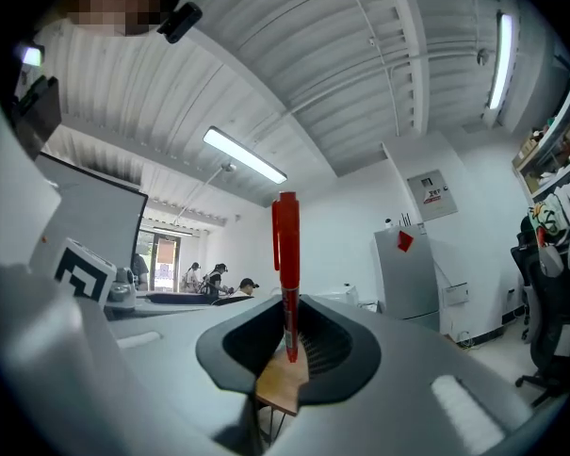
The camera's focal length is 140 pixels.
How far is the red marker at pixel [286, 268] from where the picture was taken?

approximately 0.3 feet

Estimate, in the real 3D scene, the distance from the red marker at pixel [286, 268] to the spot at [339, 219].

approximately 6.9 feet

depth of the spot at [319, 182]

approximately 7.8 feet

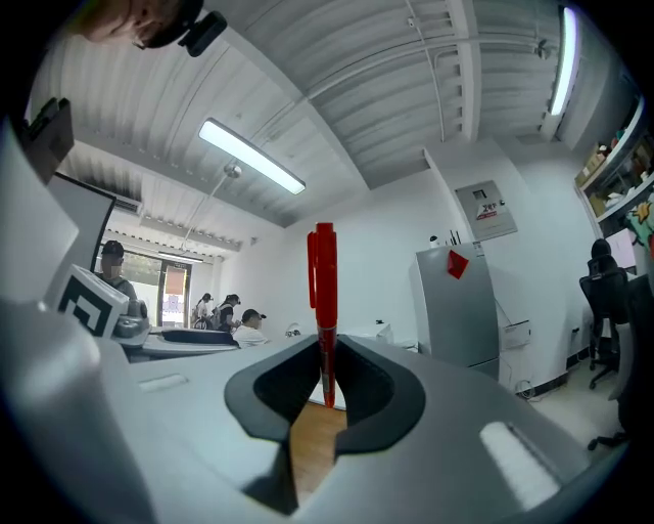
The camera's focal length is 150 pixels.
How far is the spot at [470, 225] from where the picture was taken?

approximately 3.5 feet

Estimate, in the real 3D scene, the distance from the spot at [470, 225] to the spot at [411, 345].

approximately 3.9 feet

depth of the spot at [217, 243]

approximately 10.7 feet

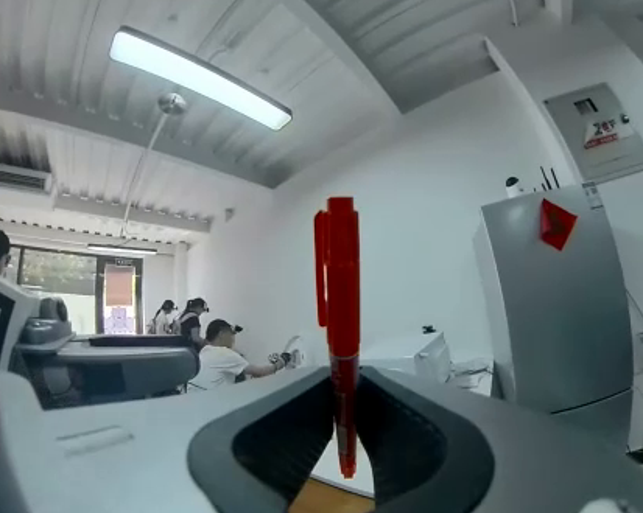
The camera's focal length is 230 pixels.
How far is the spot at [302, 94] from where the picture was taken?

approximately 5.4 feet

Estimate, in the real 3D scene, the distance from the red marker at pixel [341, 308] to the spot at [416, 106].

approximately 6.9 feet

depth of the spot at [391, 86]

approximately 5.2 feet

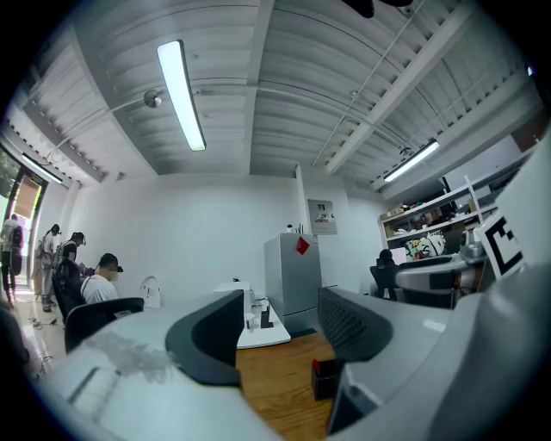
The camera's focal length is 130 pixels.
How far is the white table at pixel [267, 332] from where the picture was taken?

approximately 2.3 feet

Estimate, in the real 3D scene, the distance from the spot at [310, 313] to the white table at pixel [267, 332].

approximately 2.2 feet

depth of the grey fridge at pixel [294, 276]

approximately 4.0 feet

